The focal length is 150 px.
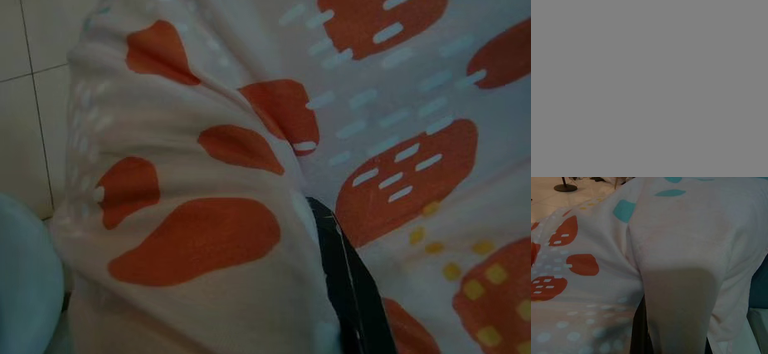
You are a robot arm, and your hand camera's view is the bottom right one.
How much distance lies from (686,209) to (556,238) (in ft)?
0.370

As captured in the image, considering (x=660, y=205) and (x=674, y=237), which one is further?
(x=660, y=205)

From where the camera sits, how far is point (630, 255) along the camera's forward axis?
102 millimetres

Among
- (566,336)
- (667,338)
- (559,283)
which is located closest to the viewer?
(667,338)

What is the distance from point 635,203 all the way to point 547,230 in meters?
0.094

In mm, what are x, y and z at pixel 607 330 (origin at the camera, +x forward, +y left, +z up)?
(90, 25, -40)

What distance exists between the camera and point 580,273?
117 mm

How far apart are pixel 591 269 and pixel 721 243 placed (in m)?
0.090

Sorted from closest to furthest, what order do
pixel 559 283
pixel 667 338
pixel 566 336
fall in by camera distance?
pixel 667 338 < pixel 566 336 < pixel 559 283

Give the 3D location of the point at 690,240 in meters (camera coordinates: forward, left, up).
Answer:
(0.071, -0.020, 0.011)

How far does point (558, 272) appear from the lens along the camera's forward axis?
123 millimetres

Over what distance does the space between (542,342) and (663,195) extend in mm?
118

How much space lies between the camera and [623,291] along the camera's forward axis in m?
0.105

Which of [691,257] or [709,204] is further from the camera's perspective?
[709,204]

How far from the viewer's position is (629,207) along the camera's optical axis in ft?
0.386

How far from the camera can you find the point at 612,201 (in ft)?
0.399

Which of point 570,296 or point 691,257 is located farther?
point 570,296

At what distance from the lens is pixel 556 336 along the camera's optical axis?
8.6 cm

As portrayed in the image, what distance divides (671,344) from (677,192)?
0.096 metres

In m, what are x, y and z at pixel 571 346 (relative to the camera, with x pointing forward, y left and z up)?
(0.083, 0.042, -0.046)

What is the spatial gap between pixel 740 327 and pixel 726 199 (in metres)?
0.103

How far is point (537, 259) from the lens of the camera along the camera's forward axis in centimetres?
13.2

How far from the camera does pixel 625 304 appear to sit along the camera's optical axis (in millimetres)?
104
